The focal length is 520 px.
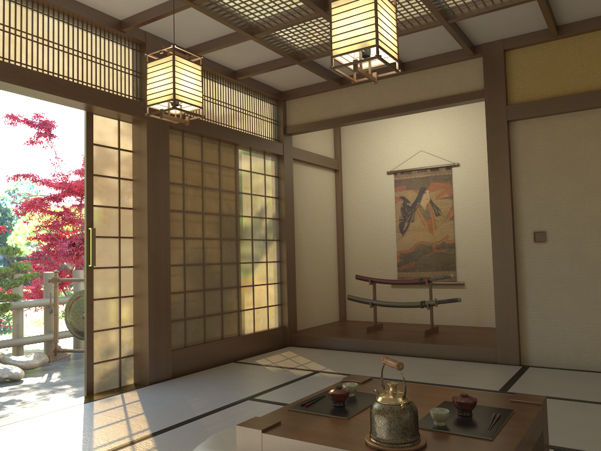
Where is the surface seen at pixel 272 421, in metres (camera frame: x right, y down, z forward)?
(-0.11, 0.80, 2.12)

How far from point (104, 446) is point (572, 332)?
12.5 ft

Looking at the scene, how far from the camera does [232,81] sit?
217 inches

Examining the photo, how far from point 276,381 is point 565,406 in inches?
83.8

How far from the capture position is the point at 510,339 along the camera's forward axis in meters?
4.70

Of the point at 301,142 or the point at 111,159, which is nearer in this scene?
the point at 111,159

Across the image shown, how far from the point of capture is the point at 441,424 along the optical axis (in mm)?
2017

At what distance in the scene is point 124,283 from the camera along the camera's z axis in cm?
439

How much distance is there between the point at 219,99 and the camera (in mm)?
5376

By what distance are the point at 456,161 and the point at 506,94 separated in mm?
1678

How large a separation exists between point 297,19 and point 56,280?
4.15m

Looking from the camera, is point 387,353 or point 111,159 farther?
point 387,353

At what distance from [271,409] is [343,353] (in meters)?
2.04

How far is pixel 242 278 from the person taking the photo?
5528 millimetres

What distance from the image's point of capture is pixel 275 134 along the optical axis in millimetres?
6181

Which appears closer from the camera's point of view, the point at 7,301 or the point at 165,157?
the point at 165,157

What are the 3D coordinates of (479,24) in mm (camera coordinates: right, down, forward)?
(1556, -1745, 4531)

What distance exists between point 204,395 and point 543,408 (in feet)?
8.03

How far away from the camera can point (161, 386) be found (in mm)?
4228

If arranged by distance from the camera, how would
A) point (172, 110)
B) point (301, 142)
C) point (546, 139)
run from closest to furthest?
point (172, 110) < point (546, 139) < point (301, 142)

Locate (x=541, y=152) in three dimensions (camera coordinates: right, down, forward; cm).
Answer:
(217, -65, 469)

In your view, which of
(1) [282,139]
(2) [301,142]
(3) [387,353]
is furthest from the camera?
(2) [301,142]

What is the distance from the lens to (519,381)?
4057 mm
